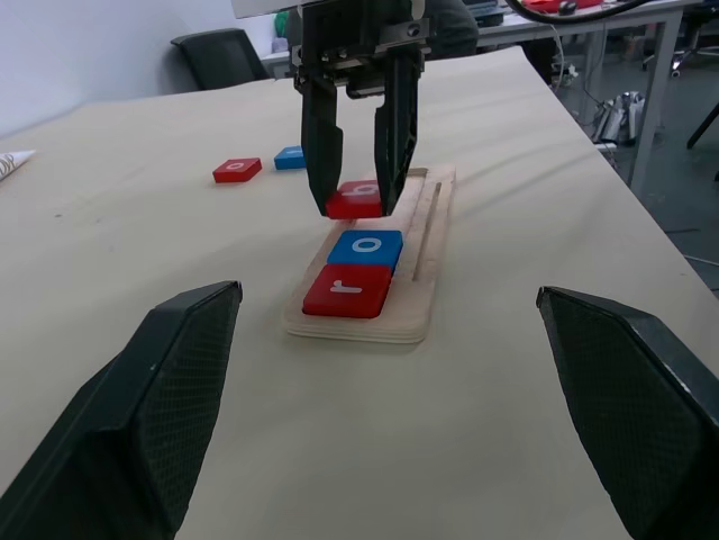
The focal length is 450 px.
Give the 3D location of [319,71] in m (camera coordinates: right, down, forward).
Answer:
(-0.018, -0.096, 0.211)

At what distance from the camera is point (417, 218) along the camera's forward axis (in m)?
0.26

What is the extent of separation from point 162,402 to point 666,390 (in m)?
0.07

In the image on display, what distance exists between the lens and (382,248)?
0.22 metres

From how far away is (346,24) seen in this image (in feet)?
0.65

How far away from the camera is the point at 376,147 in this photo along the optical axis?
214 mm

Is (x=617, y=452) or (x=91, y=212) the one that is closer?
(x=617, y=452)

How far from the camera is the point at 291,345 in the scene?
0.638 ft

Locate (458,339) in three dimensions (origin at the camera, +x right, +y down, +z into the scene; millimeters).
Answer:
(41, 28, 182)

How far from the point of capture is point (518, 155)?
338mm

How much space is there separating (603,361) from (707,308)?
14.1 centimetres

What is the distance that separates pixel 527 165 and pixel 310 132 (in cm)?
17.6

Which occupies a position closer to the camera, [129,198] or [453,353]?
[453,353]

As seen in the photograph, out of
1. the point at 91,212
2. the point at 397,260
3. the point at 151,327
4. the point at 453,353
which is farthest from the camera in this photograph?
the point at 91,212

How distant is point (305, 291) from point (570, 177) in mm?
200

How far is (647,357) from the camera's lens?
0.07 m

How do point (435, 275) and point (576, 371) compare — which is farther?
point (435, 275)

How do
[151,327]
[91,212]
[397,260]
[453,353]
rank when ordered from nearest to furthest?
[151,327] < [453,353] < [397,260] < [91,212]

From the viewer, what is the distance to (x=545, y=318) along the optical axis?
0.10 metres

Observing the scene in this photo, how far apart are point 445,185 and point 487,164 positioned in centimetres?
5.6

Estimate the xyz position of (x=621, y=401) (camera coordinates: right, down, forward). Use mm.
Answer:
(43, 21, 71)

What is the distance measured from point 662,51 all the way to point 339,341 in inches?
64.13

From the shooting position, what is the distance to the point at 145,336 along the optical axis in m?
0.07
